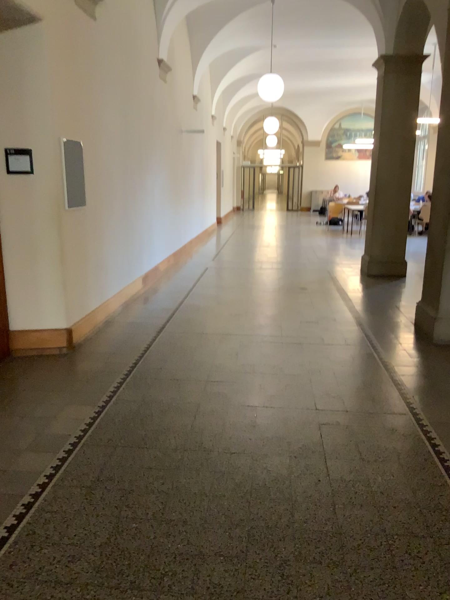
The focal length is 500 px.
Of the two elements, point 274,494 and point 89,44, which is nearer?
point 274,494

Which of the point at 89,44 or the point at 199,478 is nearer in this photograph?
the point at 199,478

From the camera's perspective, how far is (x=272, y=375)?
4031 mm

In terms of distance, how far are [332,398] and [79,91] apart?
3530 mm

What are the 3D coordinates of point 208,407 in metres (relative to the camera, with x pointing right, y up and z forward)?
(-0.11, -0.79, 3.44)

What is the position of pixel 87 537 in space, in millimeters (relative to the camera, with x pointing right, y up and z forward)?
(-599, -1061, 2176)

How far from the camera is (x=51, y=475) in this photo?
2.59 meters

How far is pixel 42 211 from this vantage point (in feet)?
13.6

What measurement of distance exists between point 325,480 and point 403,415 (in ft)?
3.31

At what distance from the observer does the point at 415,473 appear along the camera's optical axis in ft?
8.73

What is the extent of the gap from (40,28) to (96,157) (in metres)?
1.30

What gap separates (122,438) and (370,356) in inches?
94.9

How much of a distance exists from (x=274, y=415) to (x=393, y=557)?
1.36 m

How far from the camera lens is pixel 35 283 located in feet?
14.1

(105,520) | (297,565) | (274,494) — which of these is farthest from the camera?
(274,494)

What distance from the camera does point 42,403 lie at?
3.48 meters

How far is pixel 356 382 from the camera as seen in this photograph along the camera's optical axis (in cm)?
389

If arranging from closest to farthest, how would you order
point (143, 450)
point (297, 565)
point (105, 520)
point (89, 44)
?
point (297, 565), point (105, 520), point (143, 450), point (89, 44)

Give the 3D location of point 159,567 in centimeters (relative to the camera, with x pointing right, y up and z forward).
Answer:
(-26, -110, 201)

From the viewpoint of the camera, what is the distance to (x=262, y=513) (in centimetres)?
234

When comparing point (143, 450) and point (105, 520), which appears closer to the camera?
point (105, 520)

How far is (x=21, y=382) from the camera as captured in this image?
382 cm

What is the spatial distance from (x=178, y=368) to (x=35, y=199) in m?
1.84
